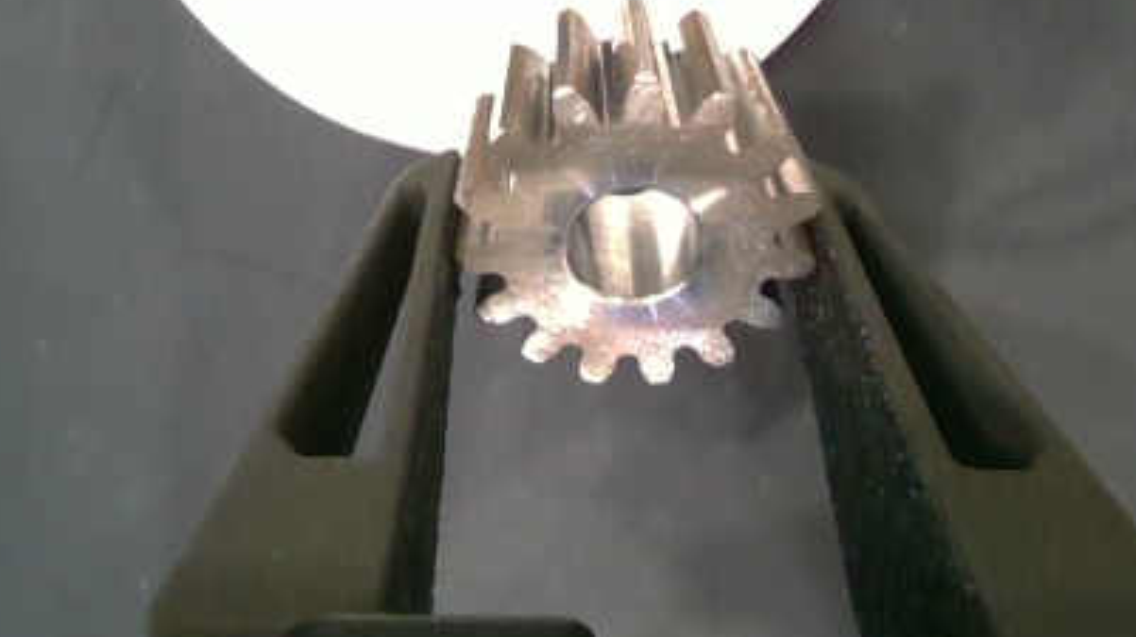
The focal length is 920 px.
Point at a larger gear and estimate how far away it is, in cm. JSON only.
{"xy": [635, 191], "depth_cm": 9.9}
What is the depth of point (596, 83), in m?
0.105
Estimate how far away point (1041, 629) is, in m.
0.064
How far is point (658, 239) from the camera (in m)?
0.109
